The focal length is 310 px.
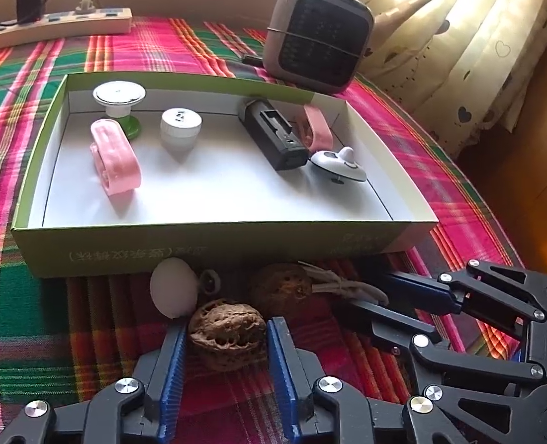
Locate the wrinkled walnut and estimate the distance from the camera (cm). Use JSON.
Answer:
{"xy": [226, 332], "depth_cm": 10.4}

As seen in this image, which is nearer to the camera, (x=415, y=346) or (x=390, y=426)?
(x=390, y=426)

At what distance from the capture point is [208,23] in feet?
1.53

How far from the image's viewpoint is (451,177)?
1.203 ft

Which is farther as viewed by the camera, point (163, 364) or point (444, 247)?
point (444, 247)

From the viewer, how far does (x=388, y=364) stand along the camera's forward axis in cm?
15.0

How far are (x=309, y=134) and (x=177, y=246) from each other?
0.538 feet

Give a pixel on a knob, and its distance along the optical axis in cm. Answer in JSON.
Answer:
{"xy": [337, 160], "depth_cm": 21.4}

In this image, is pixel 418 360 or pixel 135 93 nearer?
pixel 418 360

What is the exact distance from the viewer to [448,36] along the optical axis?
595 millimetres

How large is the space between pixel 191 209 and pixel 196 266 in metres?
0.04

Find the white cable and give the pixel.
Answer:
[344, 287]

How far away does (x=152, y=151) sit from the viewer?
184 millimetres

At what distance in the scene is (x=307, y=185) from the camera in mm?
217

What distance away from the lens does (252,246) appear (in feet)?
0.45

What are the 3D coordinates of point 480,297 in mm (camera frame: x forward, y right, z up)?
(136, 115, -37)

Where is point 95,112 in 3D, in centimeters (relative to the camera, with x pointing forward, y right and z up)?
(19.1, -12.9, 8.6)

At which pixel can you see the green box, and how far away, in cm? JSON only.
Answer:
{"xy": [176, 251], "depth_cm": 12.2}

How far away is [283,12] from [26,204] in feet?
1.03

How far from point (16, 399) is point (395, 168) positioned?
0.893 ft

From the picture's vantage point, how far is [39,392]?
8.0cm
